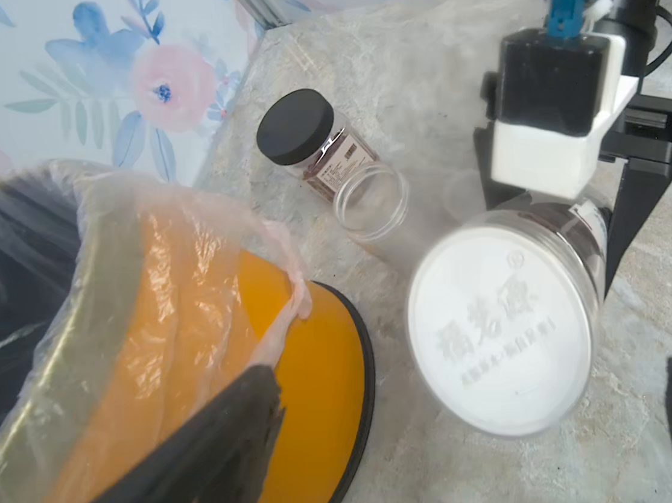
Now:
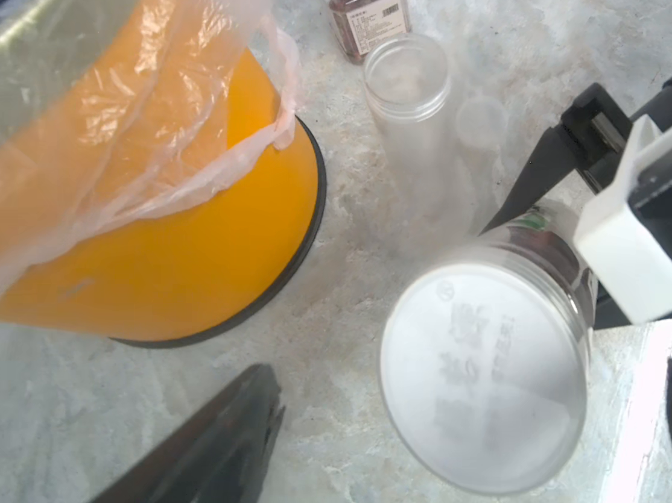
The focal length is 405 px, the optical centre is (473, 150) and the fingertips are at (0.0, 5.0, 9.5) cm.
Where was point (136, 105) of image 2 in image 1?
[170, 347]
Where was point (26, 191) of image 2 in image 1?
[111, 460]
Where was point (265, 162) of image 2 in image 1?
[295, 335]
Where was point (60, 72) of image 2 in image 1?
[104, 354]
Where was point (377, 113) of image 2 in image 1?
[363, 242]
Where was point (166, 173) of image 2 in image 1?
[216, 389]
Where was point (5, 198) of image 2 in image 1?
[97, 474]
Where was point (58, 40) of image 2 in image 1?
[94, 331]
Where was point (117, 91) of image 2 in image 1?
[151, 344]
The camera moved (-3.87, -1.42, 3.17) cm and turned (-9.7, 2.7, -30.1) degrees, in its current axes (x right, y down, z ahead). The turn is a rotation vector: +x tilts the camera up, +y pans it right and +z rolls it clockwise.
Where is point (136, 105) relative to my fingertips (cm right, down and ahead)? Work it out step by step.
In image 1: (170, 347)
Lens distortion: small, but non-square pixels can throw off triangulation
Depth ≈ 17.4 cm
Right of the camera = (x − centre x) × depth ÷ focal length = (136 − 473) × 17.4 ÷ 405 = -14.5 cm
Down from the camera = (y − centre y) × depth ÷ focal length = (105 − 150) × 17.4 ÷ 405 = -1.9 cm
From the fingertips = (right, down, depth) − fingertips = (-14.5, -1.9, 17.4) − (0.0, 5.0, 9.5) = (-14.5, -6.9, 7.9) cm
Between the fingers? no
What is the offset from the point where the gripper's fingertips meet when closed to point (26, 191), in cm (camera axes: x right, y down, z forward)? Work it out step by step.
In image 1: (111, 460)
Lens distortion: small, but non-square pixels can throw off triangulation
Depth ≈ 14.7 cm
Right of the camera = (x − centre x) × depth ÷ focal length = (26 − 473) × 14.7 ÷ 405 = -16.2 cm
Down from the camera = (y − centre y) × depth ÷ focal length = (191 − 150) × 14.7 ÷ 405 = 1.5 cm
From the fingertips = (right, down, depth) − fingertips = (-16.2, 1.5, 14.7) − (0.0, 5.0, 9.5) = (-16.2, -3.5, 5.2) cm
Between the fingers? no
